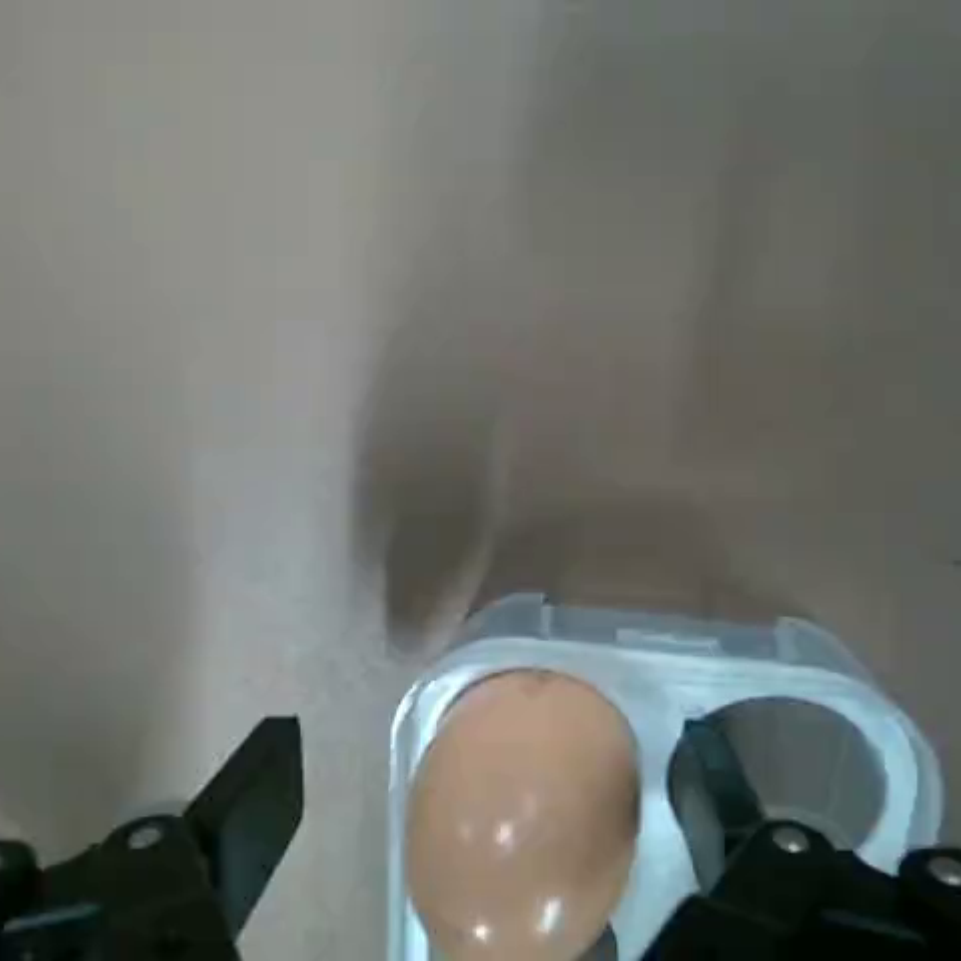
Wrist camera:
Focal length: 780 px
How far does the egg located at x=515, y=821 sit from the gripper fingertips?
roughly 3.3 centimetres
